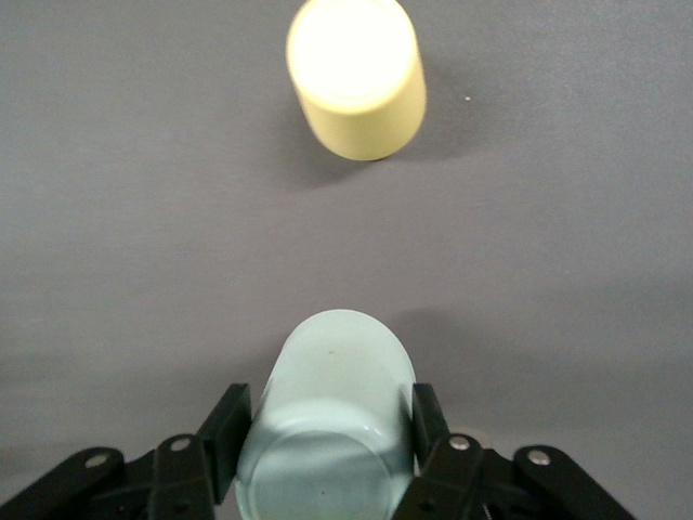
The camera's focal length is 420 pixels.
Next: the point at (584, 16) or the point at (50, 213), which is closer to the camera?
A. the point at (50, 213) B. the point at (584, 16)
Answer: B
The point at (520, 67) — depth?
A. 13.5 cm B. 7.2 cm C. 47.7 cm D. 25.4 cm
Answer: D
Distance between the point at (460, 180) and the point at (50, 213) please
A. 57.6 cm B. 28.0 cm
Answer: B
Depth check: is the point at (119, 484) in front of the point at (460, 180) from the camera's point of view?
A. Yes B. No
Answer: A
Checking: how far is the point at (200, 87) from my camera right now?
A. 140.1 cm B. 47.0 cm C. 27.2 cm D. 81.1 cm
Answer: C
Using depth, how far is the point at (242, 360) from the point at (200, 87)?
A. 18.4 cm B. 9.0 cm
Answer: A
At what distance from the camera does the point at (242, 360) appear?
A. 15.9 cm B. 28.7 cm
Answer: B
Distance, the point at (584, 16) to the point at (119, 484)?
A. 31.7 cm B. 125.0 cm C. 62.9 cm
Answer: A
